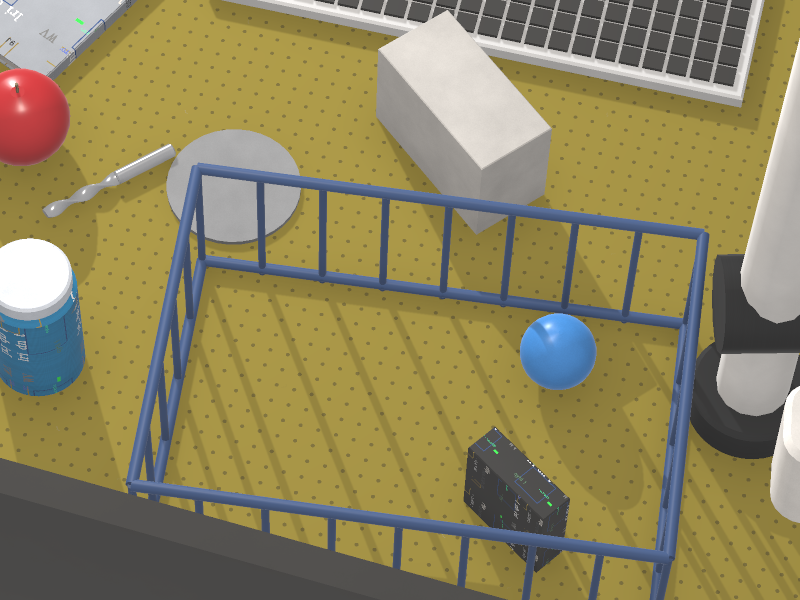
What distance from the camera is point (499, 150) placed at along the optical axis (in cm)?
238.3

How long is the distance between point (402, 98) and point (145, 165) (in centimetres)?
20.6

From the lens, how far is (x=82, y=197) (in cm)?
245.3

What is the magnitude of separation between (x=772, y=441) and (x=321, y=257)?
36.2cm

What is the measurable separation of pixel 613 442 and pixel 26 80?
524 millimetres

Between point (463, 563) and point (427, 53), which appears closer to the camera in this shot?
point (463, 563)

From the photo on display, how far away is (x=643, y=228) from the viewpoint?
229.9cm

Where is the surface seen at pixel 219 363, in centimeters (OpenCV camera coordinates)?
(-13.5, 4.7, 238.9)

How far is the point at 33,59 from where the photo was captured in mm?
2512

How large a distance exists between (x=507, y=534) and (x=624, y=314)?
295 millimetres

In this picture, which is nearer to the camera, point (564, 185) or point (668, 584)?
point (668, 584)

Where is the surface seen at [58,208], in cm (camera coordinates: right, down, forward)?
(-26.1, -7.0, 244.7)

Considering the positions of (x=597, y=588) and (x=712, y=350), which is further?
(x=712, y=350)

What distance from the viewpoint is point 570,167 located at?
2.487m

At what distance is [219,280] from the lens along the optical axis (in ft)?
7.960

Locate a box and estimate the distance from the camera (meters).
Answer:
(461, 118), 2.397 meters

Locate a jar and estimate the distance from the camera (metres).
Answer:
(39,319), 2.279 metres

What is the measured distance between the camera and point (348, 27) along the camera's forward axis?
255.1 cm

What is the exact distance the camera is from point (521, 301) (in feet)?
7.912
